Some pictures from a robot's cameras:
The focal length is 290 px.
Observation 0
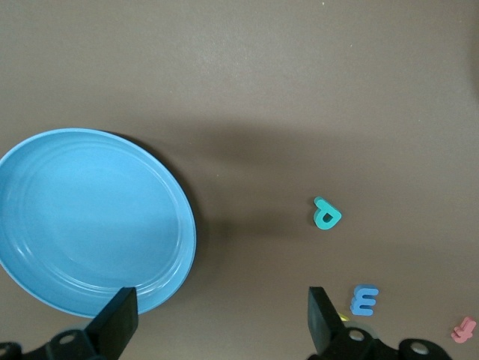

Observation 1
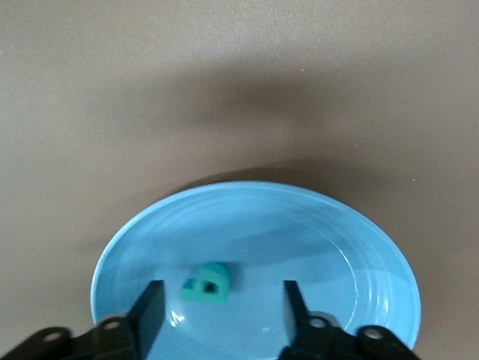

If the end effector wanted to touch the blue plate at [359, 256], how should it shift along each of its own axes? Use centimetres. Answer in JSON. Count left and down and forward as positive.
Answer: {"left_cm": -7.9, "down_cm": -1.9, "forward_cm": 0.7}
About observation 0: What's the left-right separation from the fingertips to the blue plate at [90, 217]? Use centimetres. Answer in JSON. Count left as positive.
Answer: {"left_cm": 14.2}
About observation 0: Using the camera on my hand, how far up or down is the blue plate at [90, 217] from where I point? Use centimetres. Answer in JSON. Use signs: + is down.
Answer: {"down_cm": -1.7}
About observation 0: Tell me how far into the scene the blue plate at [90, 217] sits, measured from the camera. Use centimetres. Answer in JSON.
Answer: {"estimate_cm": 28.9}
